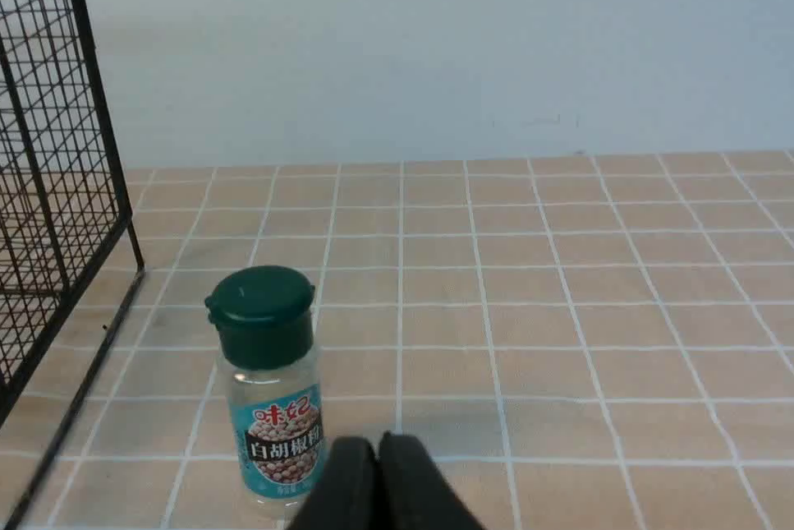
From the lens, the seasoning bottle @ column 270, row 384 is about 28.4 cm away.
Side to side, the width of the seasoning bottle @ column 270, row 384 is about 3.6 cm.
